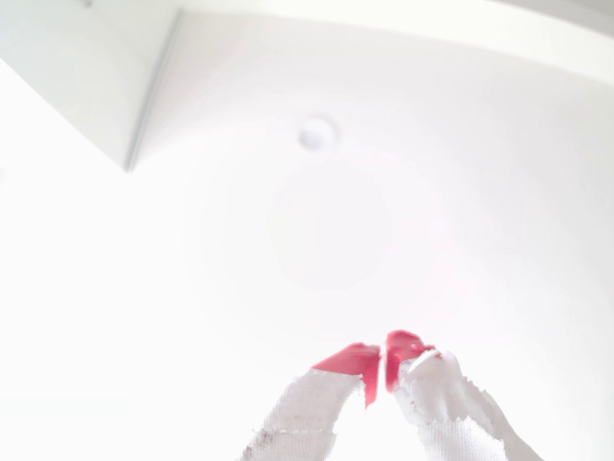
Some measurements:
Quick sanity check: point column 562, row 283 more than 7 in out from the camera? Yep
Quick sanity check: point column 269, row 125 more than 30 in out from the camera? Nope
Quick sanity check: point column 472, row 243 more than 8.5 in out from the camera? Yep
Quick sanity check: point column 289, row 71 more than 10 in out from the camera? Yep
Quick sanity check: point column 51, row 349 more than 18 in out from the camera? Nope
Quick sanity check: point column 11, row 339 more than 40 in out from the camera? Nope
